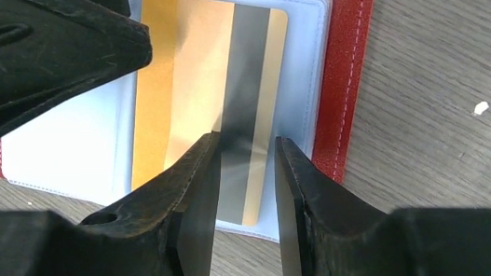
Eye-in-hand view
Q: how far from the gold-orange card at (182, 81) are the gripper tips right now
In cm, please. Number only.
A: 3.4
